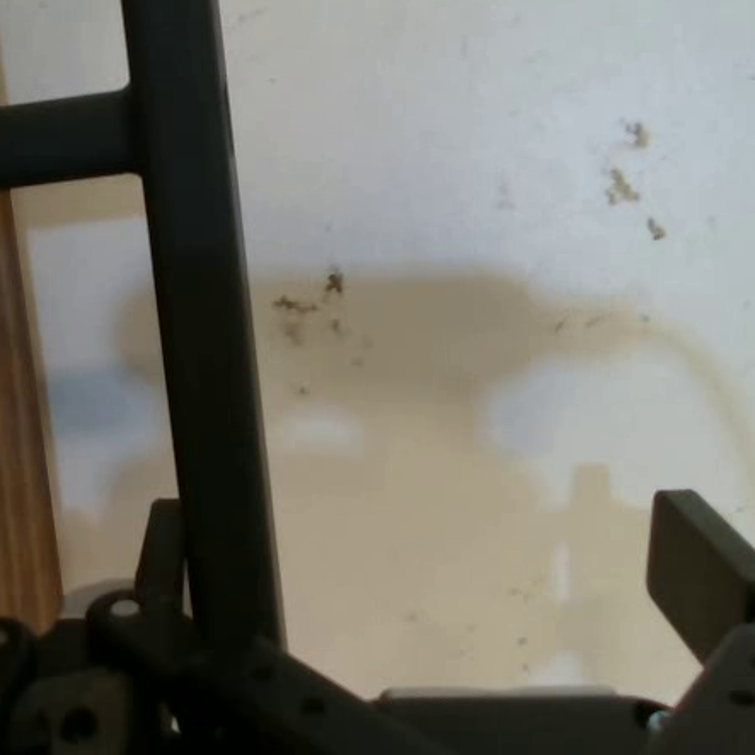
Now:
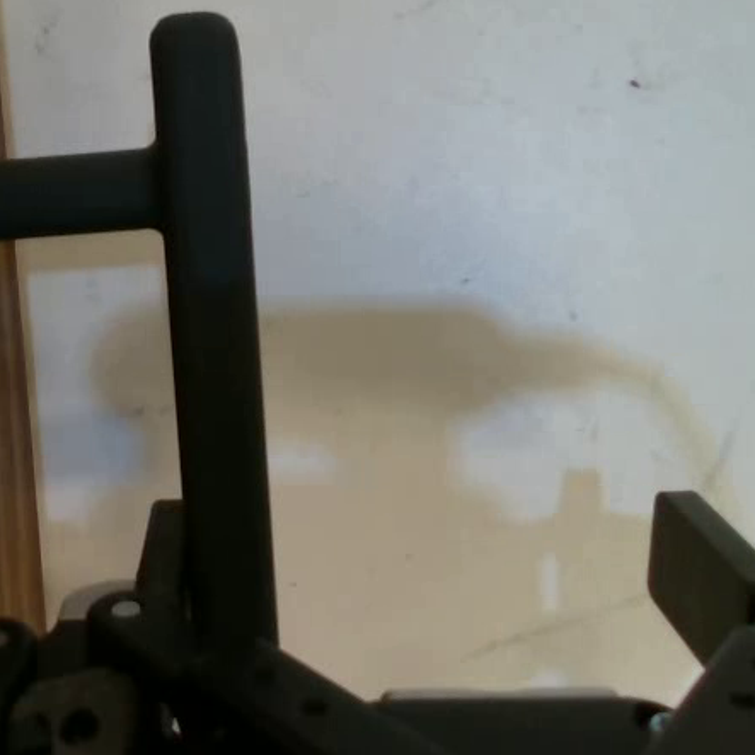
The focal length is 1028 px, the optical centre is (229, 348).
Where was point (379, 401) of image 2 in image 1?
out of view
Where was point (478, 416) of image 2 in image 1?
out of view
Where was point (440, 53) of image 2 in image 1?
out of view
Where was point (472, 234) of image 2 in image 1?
out of view
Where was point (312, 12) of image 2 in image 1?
out of view
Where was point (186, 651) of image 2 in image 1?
on the gripper
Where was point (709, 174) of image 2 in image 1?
out of view
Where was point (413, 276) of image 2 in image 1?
out of view
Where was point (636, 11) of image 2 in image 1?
out of view
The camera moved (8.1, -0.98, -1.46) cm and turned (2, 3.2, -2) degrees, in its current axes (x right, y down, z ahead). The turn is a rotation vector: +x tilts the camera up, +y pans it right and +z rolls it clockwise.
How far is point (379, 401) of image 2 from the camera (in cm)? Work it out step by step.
Match in image 1: out of view, so can't triangulate
Depth by eye ≈ 23.8 cm
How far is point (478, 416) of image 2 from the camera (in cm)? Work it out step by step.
Match in image 1: out of view, so can't triangulate
Depth by eye ≈ 23.6 cm
